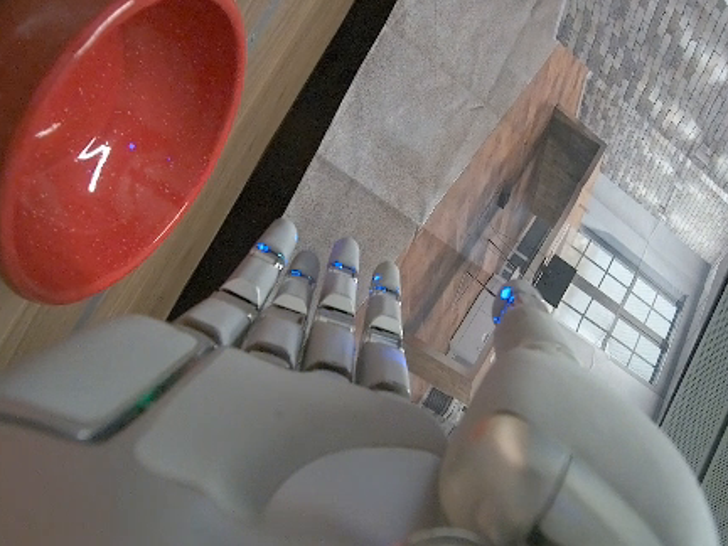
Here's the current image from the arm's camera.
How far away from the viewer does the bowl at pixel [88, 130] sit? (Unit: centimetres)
22.6 centimetres
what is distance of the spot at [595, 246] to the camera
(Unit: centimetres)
65.2 centimetres
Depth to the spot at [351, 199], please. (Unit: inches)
23.3 inches
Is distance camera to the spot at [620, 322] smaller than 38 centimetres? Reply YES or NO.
NO
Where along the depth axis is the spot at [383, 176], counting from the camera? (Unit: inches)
23.6 inches
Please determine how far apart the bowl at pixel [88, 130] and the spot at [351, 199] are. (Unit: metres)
0.392 metres
